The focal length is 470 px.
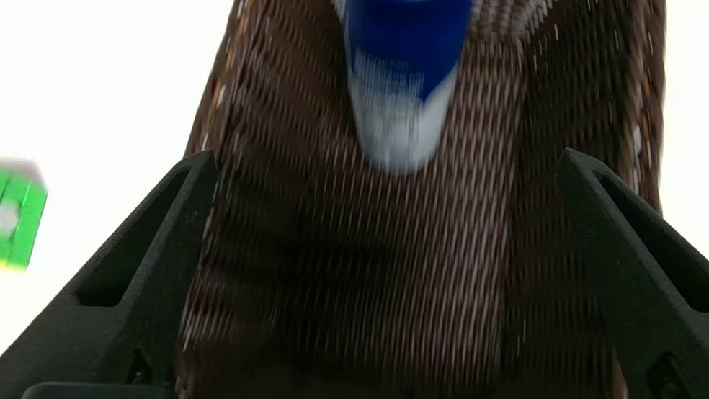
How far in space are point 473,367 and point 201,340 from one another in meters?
0.156

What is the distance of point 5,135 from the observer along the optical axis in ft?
1.093

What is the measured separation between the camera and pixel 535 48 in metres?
0.320

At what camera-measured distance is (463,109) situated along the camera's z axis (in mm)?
323

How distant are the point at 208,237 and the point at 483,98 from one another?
21.2 centimetres

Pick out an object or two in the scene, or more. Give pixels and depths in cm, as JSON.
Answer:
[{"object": "basket weave", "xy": [348, 297], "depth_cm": 28.8}, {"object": "can", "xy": [406, 9], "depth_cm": 15.5}]

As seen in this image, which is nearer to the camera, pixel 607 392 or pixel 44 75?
pixel 607 392

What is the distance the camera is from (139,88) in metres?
0.346

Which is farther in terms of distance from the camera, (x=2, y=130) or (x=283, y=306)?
(x=2, y=130)

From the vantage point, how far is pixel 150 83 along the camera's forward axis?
0.347 metres

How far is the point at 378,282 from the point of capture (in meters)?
0.290

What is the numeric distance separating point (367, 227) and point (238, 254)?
93 mm

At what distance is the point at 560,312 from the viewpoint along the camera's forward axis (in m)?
0.222

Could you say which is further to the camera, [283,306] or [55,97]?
[55,97]

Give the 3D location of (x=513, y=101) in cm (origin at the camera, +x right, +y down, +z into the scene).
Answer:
(10.9, -6.7, 32.4)

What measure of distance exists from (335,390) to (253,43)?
0.613ft

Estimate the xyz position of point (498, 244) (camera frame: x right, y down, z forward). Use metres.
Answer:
(0.090, 0.028, 0.296)

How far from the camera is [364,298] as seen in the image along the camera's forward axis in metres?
0.287
